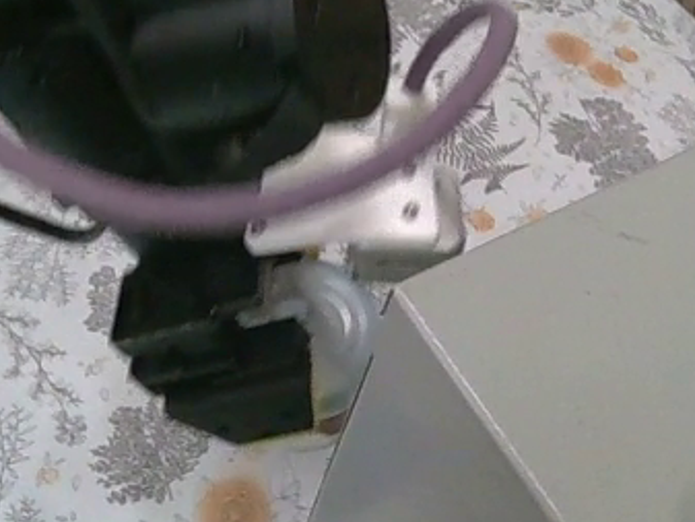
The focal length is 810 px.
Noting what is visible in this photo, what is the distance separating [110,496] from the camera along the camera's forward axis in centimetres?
44.0

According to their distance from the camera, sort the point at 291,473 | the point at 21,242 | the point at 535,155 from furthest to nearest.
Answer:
the point at 535,155 → the point at 21,242 → the point at 291,473

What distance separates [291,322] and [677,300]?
0.193 m

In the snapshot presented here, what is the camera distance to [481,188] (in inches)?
23.45

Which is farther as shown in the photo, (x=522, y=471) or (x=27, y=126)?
(x=27, y=126)

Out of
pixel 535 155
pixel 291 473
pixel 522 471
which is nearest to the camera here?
pixel 522 471

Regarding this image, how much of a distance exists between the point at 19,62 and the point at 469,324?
15.7 centimetres

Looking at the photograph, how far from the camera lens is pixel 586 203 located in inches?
5.38

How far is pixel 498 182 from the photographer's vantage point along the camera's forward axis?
601 millimetres

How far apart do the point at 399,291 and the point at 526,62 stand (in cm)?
60.2

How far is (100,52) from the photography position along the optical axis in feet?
0.717

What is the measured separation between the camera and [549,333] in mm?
122

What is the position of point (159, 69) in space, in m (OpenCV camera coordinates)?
(-0.047, -0.048, 0.203)

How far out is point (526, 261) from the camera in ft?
0.421

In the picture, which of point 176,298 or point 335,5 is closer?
point 335,5

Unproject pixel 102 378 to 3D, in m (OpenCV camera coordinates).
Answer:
(-0.142, 0.068, 0.476)

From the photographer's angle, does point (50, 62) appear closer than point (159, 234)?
Yes

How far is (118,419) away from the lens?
46.3 cm

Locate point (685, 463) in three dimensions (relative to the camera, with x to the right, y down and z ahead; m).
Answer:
(0.048, 0.029, 0.113)

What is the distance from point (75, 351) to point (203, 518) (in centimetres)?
12.6

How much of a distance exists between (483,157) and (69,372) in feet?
1.087

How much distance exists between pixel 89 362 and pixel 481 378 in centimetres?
40.3

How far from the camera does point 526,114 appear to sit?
0.644 metres
